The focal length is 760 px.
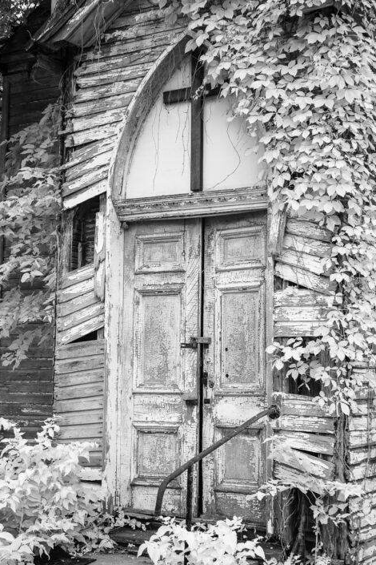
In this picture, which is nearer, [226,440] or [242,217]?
[226,440]

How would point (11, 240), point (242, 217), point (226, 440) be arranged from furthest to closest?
point (11, 240) → point (242, 217) → point (226, 440)

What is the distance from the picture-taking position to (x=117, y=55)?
6989mm

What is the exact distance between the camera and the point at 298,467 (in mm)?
5487

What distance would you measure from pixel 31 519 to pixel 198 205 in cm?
283

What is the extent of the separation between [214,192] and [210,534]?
2.83 metres

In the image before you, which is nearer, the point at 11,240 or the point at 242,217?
the point at 242,217

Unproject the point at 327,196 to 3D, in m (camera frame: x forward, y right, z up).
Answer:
(5.54, 1.02, 0.62)

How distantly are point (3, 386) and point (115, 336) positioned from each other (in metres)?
3.56

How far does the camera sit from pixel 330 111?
222 inches

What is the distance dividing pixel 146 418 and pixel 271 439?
1462mm

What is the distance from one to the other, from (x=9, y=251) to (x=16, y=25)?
390 centimetres

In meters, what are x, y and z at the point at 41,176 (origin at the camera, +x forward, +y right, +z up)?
(7.42, -1.43, 1.03)

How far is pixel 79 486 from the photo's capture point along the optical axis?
6.11m

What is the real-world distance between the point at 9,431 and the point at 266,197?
529 cm

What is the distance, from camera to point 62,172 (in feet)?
23.9

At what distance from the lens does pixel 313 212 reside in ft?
18.5

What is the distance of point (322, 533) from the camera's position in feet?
17.7

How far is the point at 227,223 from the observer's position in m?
6.48

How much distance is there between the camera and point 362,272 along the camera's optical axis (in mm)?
5423

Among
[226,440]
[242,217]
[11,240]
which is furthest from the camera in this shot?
[11,240]

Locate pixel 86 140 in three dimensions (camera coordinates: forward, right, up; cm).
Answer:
(706, -95, 131)

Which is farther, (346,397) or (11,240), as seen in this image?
(11,240)
